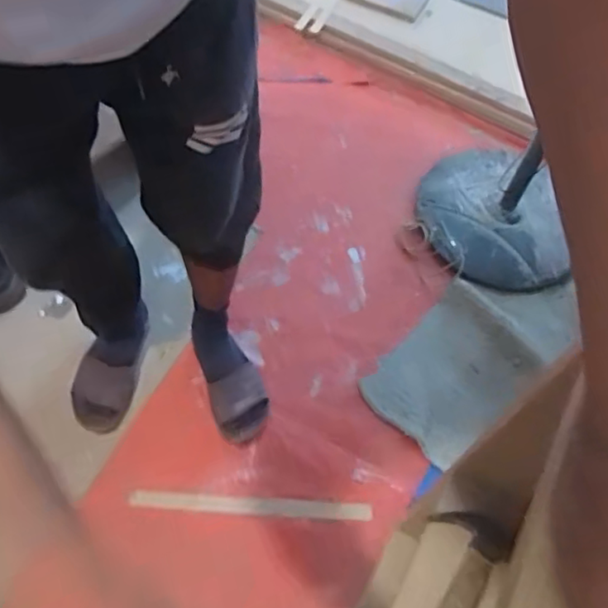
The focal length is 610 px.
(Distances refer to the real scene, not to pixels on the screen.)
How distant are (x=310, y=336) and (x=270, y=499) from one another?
0.318m

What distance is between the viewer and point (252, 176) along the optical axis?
2.683 feet

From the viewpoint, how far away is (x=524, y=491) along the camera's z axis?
564 mm

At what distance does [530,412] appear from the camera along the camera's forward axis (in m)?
0.577

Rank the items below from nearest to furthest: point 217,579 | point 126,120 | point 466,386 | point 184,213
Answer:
point 126,120 → point 184,213 → point 217,579 → point 466,386

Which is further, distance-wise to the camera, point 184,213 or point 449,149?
point 449,149

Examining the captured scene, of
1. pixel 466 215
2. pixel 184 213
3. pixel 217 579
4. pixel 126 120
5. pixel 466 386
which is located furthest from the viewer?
pixel 466 215

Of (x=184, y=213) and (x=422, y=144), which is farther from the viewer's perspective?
(x=422, y=144)

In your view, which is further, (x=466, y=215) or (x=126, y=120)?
(x=466, y=215)

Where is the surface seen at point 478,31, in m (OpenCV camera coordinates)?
(0.452, -0.705, 1.531)

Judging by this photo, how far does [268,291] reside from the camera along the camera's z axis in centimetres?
126.1

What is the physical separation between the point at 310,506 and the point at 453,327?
0.449 meters

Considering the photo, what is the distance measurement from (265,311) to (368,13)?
0.878 metres

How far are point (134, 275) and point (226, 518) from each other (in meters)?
0.429

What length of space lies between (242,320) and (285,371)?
0.140 m

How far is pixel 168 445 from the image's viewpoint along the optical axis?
3.623 ft

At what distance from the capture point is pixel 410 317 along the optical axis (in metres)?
1.249

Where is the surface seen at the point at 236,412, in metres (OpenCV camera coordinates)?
(-0.118, 0.191, 1.103)

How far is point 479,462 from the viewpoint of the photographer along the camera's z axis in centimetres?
61.1

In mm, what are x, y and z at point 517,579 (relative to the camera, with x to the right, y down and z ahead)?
(95, 122, 276)

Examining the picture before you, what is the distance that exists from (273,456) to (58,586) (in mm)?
385

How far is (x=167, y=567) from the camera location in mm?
997

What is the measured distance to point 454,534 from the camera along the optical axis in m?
0.596
